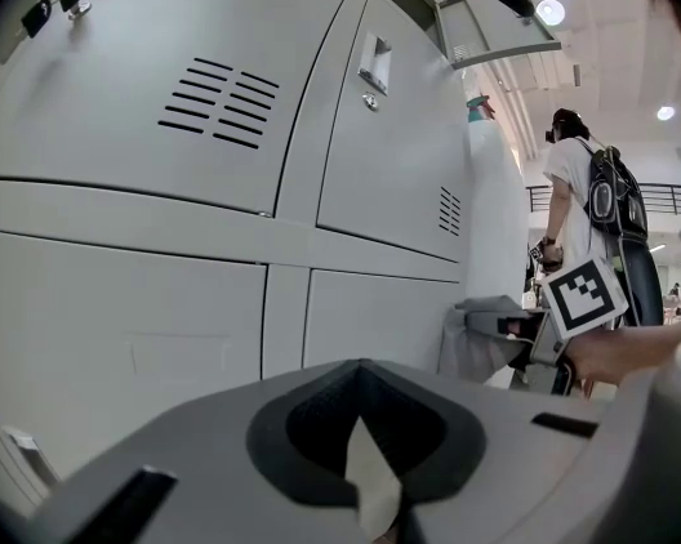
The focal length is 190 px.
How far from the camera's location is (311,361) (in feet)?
0.469

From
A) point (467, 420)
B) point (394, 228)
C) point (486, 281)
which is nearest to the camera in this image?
point (467, 420)

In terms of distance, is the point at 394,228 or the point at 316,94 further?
the point at 394,228

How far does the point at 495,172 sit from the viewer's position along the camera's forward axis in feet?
0.916

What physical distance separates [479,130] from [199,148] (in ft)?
1.573

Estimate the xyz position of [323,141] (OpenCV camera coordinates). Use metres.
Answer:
(-0.015, -0.100, 0.133)

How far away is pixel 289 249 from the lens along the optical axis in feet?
0.420

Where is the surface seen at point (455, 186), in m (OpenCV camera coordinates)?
(0.179, -0.135, 0.259)

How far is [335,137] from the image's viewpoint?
13.9cm

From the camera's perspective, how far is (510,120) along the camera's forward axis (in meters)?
2.732

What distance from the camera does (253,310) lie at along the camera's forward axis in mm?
118

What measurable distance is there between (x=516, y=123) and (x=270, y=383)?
5.914 metres

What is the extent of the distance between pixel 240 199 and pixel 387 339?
0.178 meters

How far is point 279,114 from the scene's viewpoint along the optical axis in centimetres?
11.1

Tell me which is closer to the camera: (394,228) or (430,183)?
(394,228)

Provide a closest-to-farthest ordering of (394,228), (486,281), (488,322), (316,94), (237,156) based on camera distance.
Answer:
(237,156) < (316,94) < (394,228) < (488,322) < (486,281)

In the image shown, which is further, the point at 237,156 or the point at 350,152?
the point at 350,152

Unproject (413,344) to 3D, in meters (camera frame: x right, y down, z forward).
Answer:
(0.088, 0.090, 0.219)

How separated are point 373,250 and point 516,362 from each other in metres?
0.257

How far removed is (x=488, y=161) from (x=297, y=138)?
0.378 metres

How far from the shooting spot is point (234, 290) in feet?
0.362

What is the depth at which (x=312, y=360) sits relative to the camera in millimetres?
144

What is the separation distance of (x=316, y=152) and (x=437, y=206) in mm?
176
